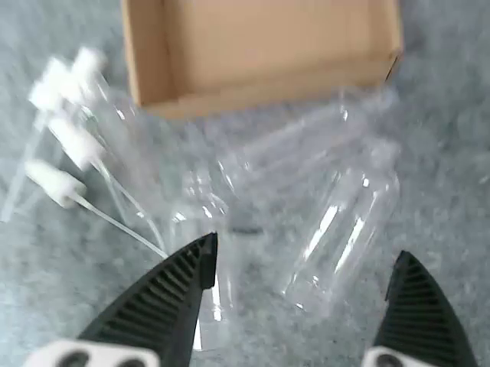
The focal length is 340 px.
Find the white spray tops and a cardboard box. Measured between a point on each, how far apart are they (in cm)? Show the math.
White spray tops: at (64, 76), depth ≈ 28.5 cm
Cardboard box: at (267, 87), depth ≈ 22.2 cm
Gap across the image ≈ 16.6 cm
Depth gap = 28.5 - 22.2 = 6.3 cm
Total distance = sqrt(gap across the image^2 + depth gap^2) = sqrt(16.6^2 + 6.3^2) = 17.8 cm
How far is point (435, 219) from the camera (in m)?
0.21
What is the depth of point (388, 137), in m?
0.22
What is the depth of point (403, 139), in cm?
21.8
